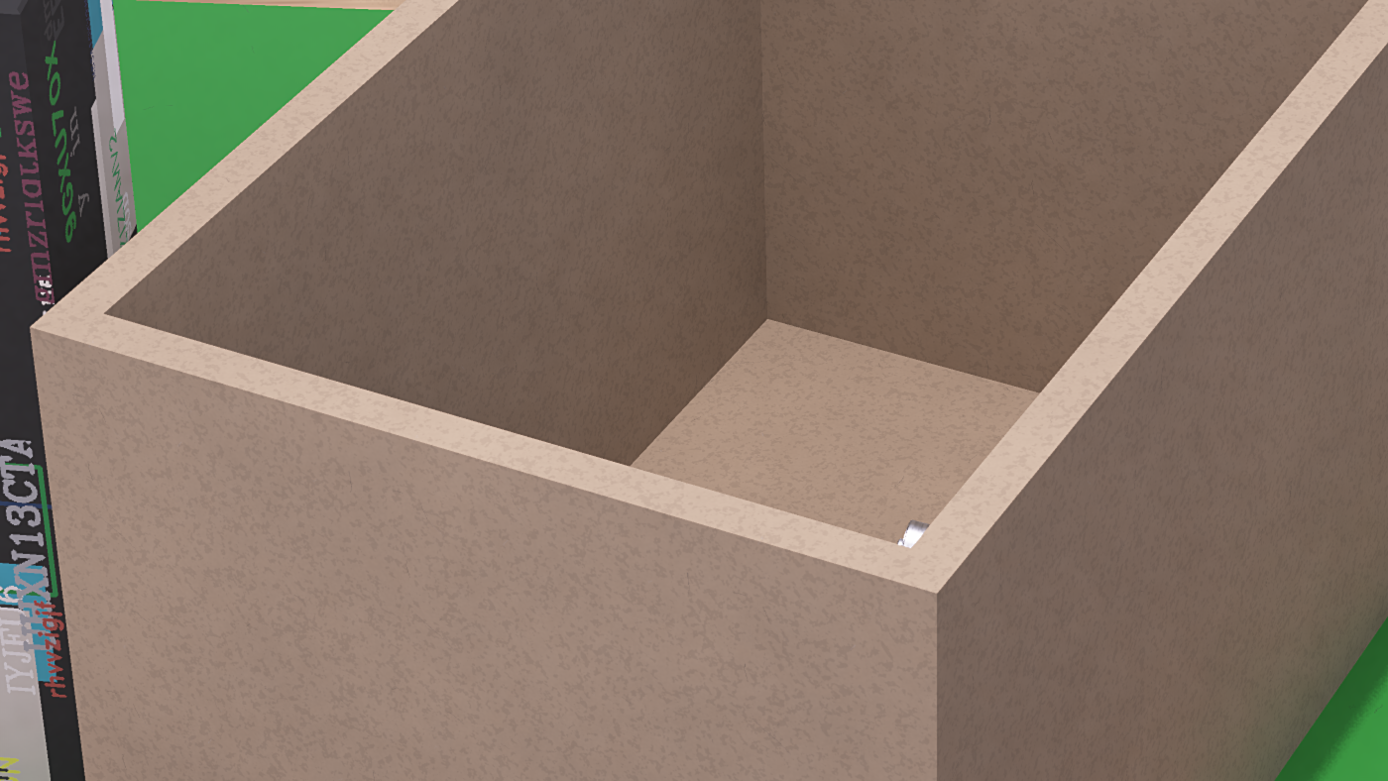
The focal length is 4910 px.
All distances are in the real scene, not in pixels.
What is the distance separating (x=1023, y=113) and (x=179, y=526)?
0.977 ft

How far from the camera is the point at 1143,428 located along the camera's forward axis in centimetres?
97.3

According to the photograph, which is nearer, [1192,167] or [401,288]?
[401,288]

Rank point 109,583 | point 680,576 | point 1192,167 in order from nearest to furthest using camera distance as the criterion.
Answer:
1. point 680,576
2. point 109,583
3. point 1192,167

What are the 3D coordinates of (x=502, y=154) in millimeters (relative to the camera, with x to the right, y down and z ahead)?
(-44, -54, 1116)

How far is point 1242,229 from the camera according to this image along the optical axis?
997mm

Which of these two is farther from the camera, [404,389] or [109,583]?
[404,389]

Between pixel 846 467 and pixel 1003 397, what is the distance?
50 mm

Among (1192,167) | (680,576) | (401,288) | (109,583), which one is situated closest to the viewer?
(680,576)

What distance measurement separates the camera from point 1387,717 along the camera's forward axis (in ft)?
3.721

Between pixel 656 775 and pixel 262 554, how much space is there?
0.092m

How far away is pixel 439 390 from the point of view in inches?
44.00

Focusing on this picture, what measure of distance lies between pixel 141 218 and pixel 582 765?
1.327 feet

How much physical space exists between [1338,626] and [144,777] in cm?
28.4

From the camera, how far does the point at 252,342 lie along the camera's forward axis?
40.74 inches

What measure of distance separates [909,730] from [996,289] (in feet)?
1.083

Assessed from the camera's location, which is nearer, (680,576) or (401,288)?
(680,576)

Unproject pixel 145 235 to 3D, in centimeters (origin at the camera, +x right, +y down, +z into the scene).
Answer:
(-11.2, -3.2, 100.2)

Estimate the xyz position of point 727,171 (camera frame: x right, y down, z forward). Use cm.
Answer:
(0.8, -5.5, 122.8)

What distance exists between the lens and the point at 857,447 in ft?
4.016

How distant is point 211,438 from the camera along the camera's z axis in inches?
38.03

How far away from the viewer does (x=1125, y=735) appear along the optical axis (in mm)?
1012

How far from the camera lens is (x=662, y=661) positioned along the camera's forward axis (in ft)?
3.075
